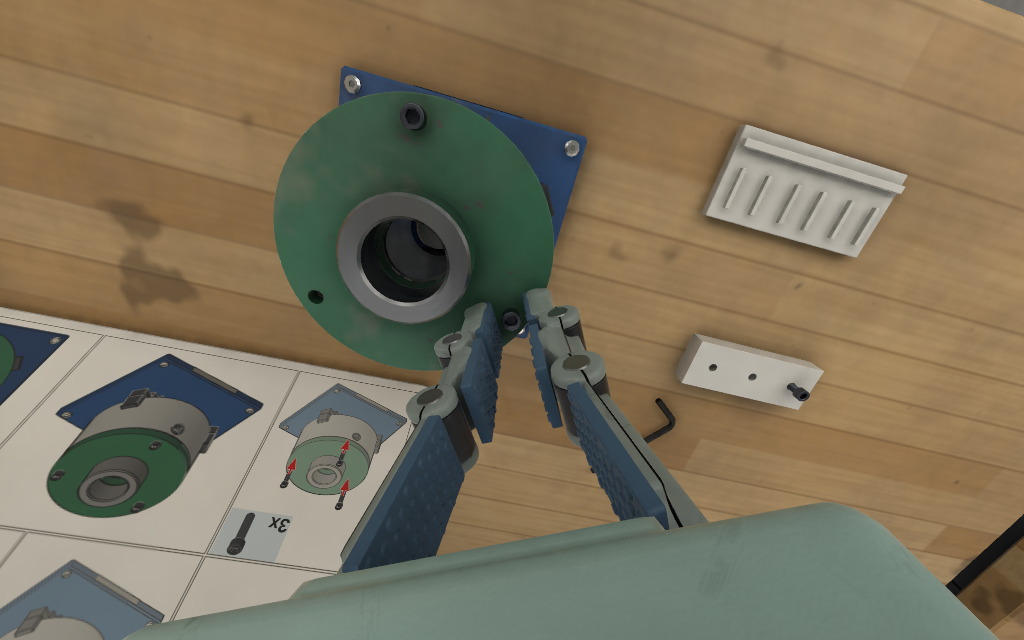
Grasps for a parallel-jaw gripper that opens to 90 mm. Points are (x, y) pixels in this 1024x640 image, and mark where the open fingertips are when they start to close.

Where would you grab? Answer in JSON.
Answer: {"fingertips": [[770, 249], [832, 132]]}

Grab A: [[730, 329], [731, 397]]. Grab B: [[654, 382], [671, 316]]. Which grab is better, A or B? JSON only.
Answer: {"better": "A", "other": "misses"}

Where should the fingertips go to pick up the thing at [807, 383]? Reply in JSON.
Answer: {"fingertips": [[726, 398], [761, 336]]}

